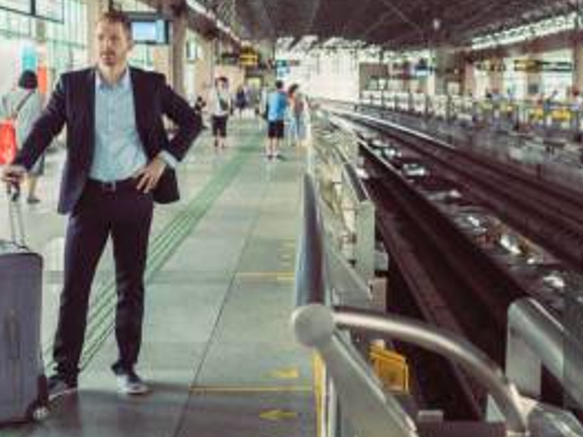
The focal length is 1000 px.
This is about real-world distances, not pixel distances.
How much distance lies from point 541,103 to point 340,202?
87.7 feet

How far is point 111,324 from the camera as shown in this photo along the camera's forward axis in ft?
21.7

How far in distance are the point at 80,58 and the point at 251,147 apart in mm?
5835

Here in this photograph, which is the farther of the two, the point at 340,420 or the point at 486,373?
the point at 340,420

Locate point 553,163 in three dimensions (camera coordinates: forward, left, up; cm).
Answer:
(2164, -582, 123)

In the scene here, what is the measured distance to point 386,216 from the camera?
1440 cm

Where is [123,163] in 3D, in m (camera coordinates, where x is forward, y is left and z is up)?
(5.05, 0.81, 0.27)

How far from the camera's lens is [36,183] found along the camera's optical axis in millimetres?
15390

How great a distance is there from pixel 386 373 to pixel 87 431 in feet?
7.49

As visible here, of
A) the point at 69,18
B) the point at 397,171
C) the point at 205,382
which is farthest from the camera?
the point at 69,18

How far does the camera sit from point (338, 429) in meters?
1.90

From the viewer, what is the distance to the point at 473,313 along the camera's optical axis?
8427 millimetres

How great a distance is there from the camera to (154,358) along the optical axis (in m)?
5.80

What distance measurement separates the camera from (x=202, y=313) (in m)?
6.96

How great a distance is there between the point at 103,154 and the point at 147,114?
297 millimetres

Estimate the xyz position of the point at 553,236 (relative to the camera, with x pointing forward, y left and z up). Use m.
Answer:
(12.70, -3.41, -0.24)

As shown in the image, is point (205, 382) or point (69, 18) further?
point (69, 18)

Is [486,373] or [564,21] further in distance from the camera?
[564,21]

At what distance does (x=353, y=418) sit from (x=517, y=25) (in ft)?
203

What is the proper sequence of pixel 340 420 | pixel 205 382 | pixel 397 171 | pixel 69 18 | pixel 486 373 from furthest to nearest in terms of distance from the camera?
pixel 69 18
pixel 397 171
pixel 205 382
pixel 340 420
pixel 486 373

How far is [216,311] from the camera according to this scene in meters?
7.03

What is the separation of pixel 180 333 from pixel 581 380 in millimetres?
4969

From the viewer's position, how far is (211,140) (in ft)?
97.6
